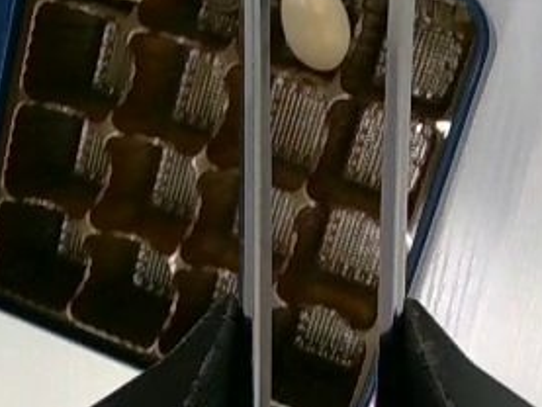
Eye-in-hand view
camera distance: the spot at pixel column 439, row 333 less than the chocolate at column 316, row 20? yep
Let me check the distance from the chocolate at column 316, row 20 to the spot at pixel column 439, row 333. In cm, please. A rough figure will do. about 21 centimeters
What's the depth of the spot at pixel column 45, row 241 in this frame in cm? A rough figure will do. about 37 centimeters
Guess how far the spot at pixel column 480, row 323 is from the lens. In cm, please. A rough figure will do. about 33 centimeters
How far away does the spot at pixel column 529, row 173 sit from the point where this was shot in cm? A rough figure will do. about 31 centimeters
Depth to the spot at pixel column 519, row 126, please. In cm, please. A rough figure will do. about 31 centimeters
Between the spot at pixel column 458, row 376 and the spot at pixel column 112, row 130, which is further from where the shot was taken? the spot at pixel column 112, row 130
